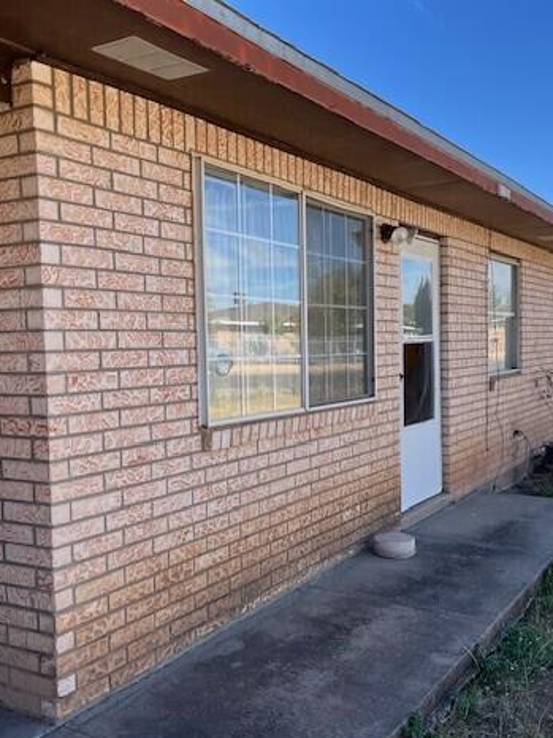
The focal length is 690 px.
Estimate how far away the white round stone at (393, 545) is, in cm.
498.4
